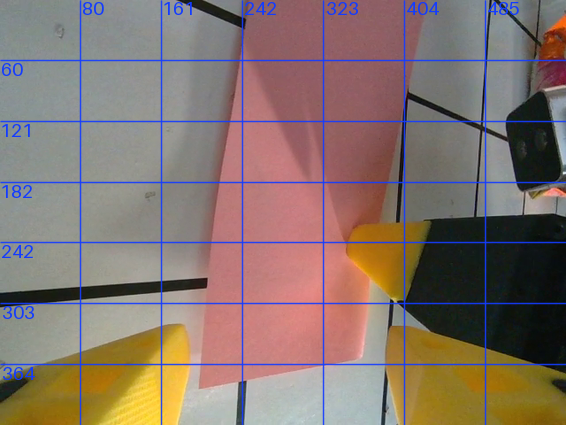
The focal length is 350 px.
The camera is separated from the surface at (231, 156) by 134 millimetres.
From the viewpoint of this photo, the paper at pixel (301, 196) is 157 millimetres away.
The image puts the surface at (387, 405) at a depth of 207 millimetres.
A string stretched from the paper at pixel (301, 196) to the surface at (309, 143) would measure 24 millimetres.
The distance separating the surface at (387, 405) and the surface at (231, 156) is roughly 175 millimetres.
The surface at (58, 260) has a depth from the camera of 102 millimetres.
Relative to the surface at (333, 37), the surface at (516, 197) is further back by 149 millimetres.
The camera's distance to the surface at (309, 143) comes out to 158 millimetres.
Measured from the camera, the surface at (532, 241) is 124 millimetres away.
